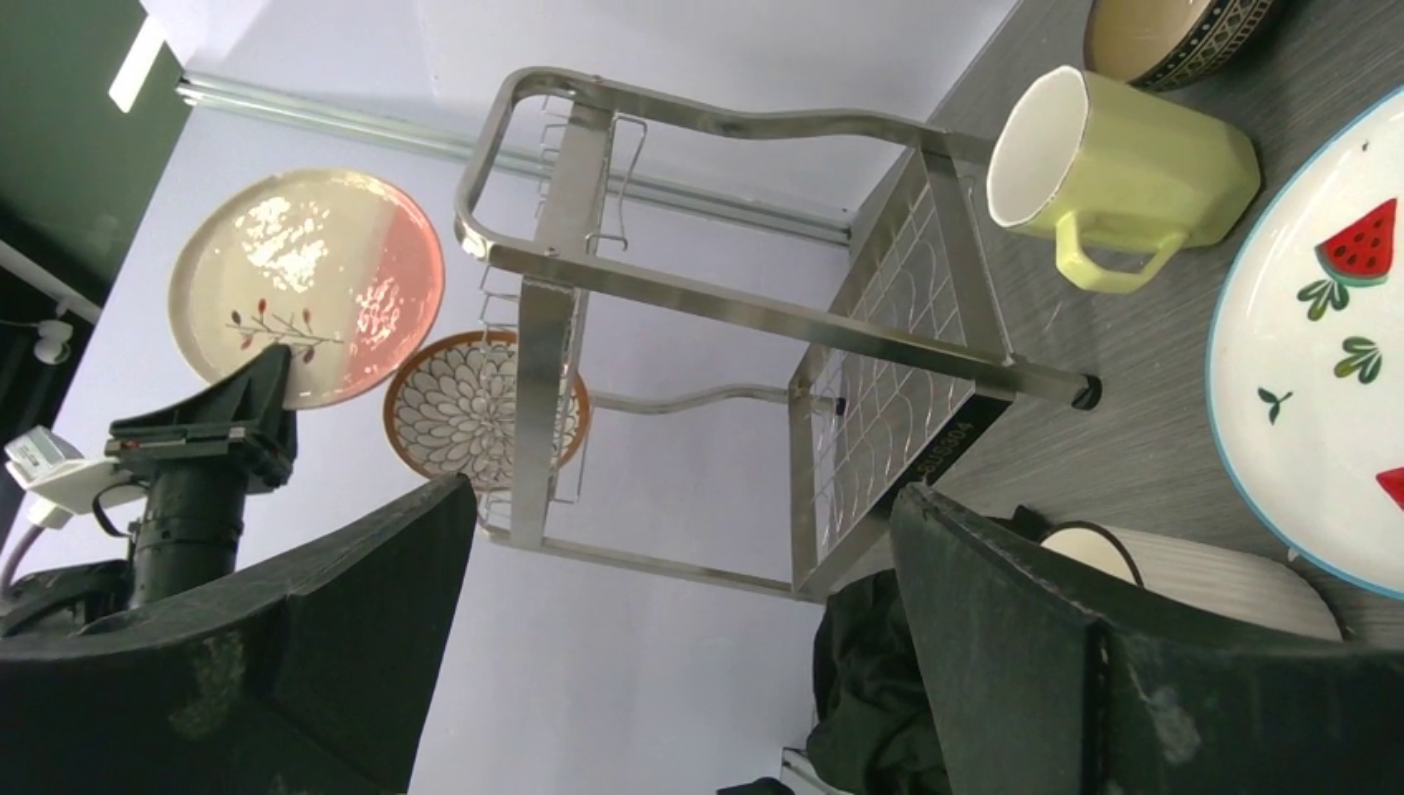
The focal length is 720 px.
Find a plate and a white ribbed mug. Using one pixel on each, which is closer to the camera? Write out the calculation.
Plate: at (308, 265), depth ≈ 57.4 cm
White ribbed mug: at (1240, 587), depth ≈ 28.2 cm
Compare the depths: 28.2 < 57.4
Answer: white ribbed mug
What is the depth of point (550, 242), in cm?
42.2
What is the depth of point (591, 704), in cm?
85.7
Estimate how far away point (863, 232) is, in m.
1.000
